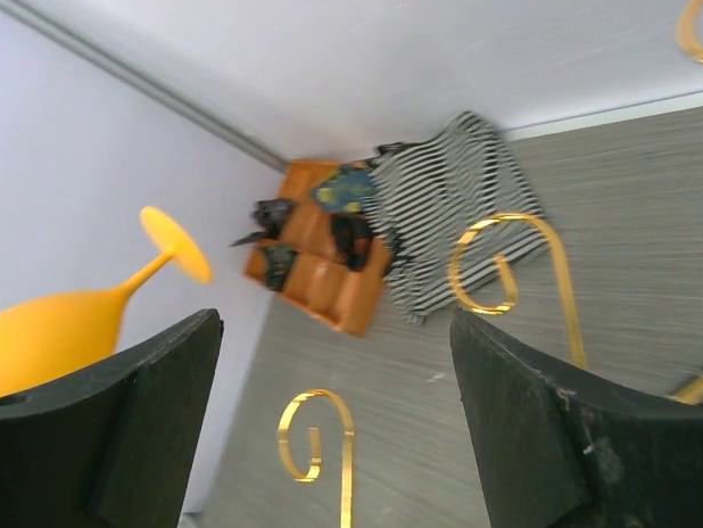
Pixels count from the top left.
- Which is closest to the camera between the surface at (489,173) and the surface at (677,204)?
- Of the two, the surface at (489,173) and the surface at (677,204), the one nearest the camera is the surface at (677,204).
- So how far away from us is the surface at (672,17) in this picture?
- The camera is separated from the surface at (672,17) by 402 millimeters.
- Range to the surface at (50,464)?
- The surface at (50,464) lies at roughly 62 millimeters from the camera.
